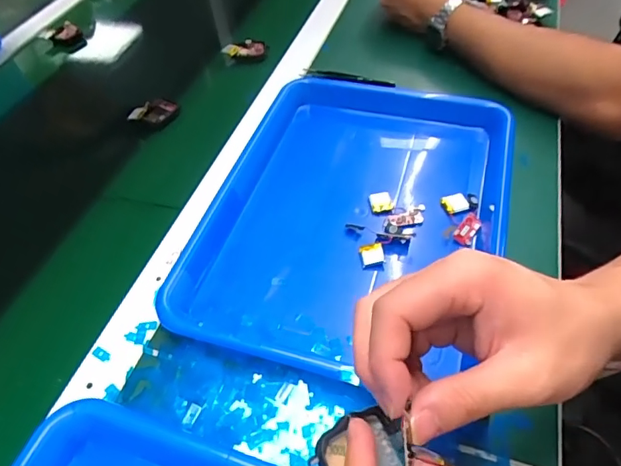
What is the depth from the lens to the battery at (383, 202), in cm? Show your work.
Opposite edges: (370, 205), (393, 200)
Physical size across the view ~ 2.2 cm
Apparent size = sqrt((393 - 370)**2 + (205 - 200)**2) = 24 px
Focal length ~ 470 px
Distance from the camera = focal length * physical size / apparent size = 470 * 2.2 / 24 = 43.1 cm
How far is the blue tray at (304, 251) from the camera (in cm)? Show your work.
Opposite edges: (229, 177), (503, 254)
Physical size across the view ~ 26.2 cm
Apparent size = sqrt((503 - 229)**2 + (254 - 177)**2) = 285 px
Distance from the camera = focal length * physical size / apparent size = 470 * 26.2 / 285 = 43.2 cm
